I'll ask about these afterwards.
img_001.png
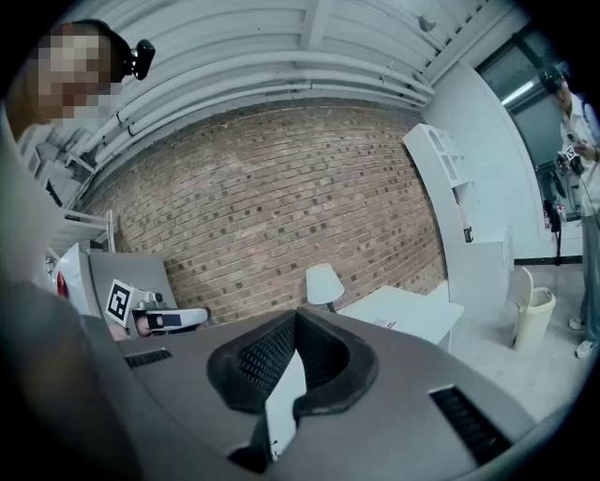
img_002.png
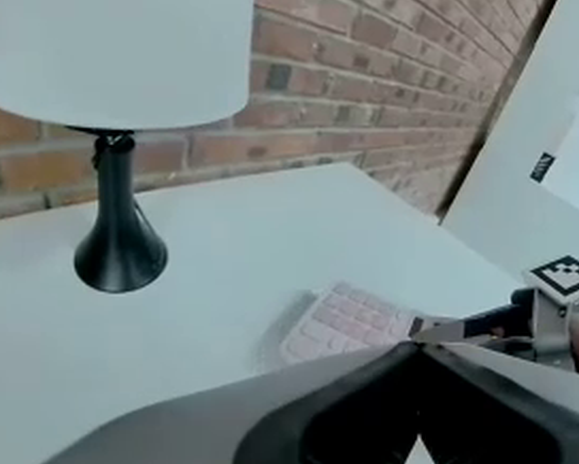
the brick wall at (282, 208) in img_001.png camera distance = 90.5 cm
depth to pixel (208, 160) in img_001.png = 85.5 cm
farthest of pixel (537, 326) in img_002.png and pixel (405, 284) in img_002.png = pixel (405, 284) in img_002.png
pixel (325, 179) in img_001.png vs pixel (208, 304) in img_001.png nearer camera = pixel (208, 304) in img_001.png
